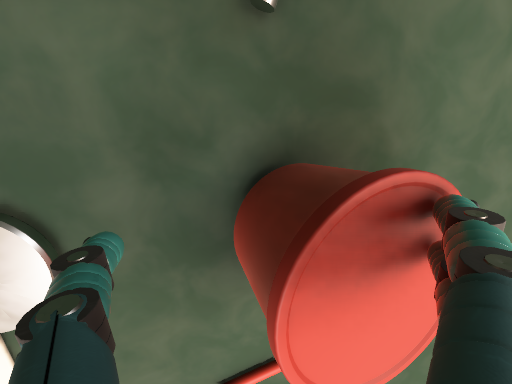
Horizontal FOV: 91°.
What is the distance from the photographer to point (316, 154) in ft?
0.657

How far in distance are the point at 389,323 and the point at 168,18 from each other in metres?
0.217

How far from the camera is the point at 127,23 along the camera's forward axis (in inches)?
5.99

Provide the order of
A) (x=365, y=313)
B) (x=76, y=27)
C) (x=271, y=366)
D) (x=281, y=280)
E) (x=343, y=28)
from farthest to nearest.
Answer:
(x=271, y=366) > (x=343, y=28) > (x=76, y=27) > (x=365, y=313) > (x=281, y=280)

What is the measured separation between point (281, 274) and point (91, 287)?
6.8 centimetres

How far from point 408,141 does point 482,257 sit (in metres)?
0.171

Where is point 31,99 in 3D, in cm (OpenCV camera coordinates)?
(-14.0, -5.8, 15.6)

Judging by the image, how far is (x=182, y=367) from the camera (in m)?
0.249

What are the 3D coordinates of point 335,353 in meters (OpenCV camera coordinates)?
(0.038, 0.078, 0.121)

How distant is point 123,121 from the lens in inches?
6.66

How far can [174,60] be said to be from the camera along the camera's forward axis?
0.163 m

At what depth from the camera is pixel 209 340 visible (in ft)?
0.800

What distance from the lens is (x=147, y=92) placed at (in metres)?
0.166

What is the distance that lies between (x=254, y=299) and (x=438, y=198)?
176 millimetres

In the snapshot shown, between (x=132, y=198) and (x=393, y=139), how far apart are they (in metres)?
0.212

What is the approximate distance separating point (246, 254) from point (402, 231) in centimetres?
8.4

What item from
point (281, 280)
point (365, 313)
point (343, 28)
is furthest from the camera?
point (343, 28)

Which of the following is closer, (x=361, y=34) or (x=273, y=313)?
(x=273, y=313)

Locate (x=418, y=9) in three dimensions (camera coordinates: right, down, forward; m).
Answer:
(0.115, -0.129, 0.178)

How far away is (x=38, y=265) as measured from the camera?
0.581 feet

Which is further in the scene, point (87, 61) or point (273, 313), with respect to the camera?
point (87, 61)

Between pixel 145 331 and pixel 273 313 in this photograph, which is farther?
pixel 145 331

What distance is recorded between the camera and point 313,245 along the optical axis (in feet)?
0.317
